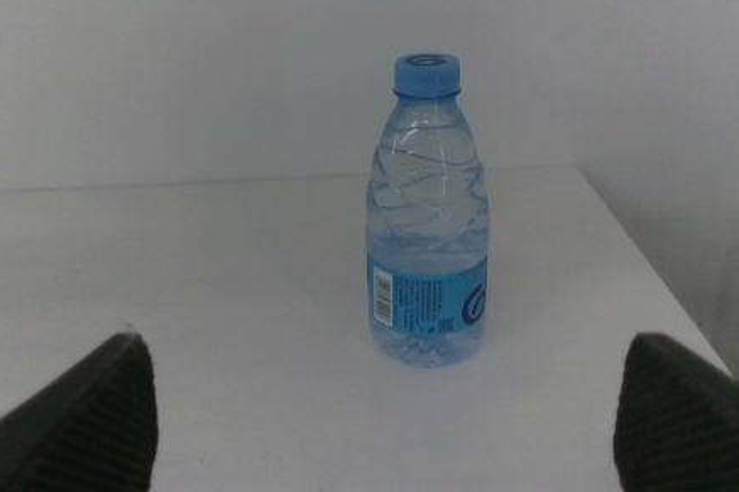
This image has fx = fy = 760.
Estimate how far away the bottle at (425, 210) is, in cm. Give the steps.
True span ≈ 6.4 cm
Edges: (367, 210), (487, 210)
Span in the image = 487 - 367 = 120 px
Depth = focal length * true span / span in the image = 760 * 6.4 / 120 = 40.5 cm
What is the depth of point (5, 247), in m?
0.560
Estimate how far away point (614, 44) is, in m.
0.613
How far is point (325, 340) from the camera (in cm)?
45.5
